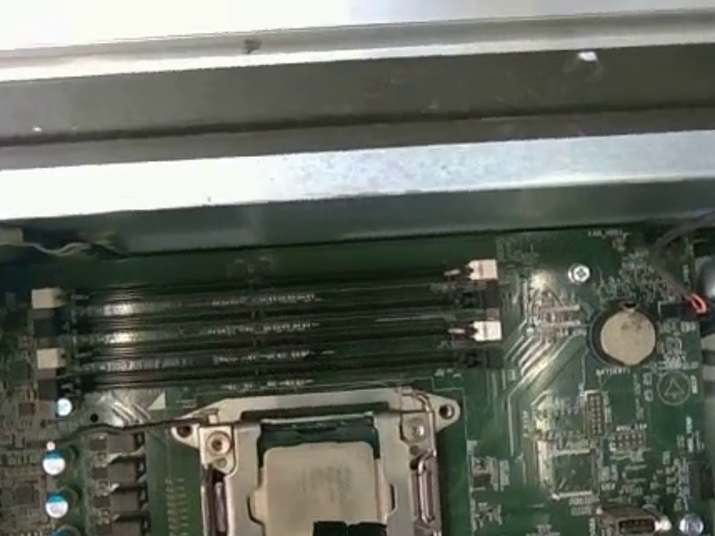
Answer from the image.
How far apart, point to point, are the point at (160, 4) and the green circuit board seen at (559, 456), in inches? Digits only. 9.1
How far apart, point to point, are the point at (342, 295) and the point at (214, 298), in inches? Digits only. 1.8
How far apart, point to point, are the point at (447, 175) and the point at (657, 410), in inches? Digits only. 7.7
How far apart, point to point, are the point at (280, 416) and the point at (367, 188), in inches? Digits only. 6.2
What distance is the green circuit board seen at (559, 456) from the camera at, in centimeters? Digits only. 24.3
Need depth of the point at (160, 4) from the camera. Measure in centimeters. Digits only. 26.2
